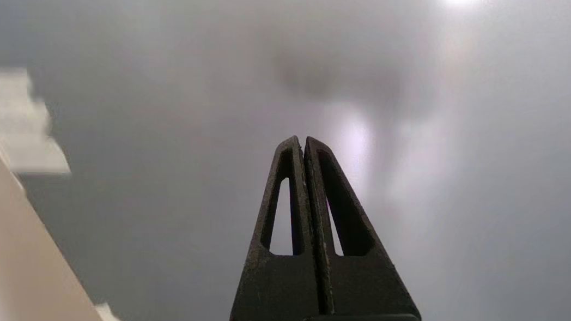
* **measured distance the point at (179, 46) to the point at (253, 177) (cm):** 9.8
* **camera-to-point at (138, 80) distance (cm):** 22.6
* **the point at (140, 57) range from camera (cm):** 21.9
* **distance between the point at (290, 5) and the point at (140, 57) (cm):** 10.0
* **the point at (157, 20) distance from viewpoint (cm):** 20.7
* **closer one (the point at (290, 5), the point at (253, 177)):** point at (290, 5)
* **sensor-to-point at (241, 7) distance (cm):** 19.7
* **the point at (179, 46) distance from lens (cm):** 21.4
